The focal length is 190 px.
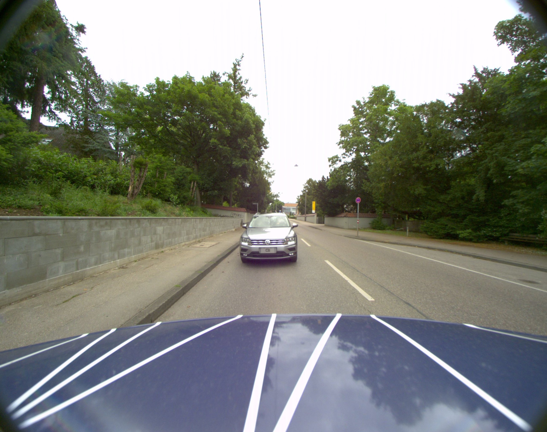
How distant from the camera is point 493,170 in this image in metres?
8.96

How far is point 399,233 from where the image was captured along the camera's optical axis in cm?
1866

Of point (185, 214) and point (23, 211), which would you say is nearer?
point (23, 211)

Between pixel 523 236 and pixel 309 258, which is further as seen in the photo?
pixel 523 236

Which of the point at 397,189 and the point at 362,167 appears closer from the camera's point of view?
the point at 397,189

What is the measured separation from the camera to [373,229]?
22.3 metres

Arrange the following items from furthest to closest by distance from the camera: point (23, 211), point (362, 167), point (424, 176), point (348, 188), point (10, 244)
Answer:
point (348, 188) → point (362, 167) → point (424, 176) → point (23, 211) → point (10, 244)

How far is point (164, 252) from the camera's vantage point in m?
6.84

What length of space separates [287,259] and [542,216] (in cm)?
1153

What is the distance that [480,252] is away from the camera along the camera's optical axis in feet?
30.1

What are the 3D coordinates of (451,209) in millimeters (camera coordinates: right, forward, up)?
(12756, 13856, 582)

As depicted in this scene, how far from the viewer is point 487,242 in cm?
1167

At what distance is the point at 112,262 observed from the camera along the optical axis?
4.62 meters

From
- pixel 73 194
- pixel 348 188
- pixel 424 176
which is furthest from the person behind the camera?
pixel 348 188

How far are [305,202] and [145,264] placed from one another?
57599mm

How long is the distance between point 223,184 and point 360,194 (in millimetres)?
18127

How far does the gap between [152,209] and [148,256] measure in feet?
10.9

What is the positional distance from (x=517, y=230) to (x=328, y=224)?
68.6 feet

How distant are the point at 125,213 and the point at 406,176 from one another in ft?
65.2

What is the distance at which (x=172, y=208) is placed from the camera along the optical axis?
12300mm

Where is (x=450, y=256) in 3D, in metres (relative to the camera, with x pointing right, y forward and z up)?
(7.93, 8.65, -1.73)

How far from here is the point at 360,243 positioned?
11.7m

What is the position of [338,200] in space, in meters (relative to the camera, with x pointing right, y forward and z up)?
(8.12, 24.29, 2.17)
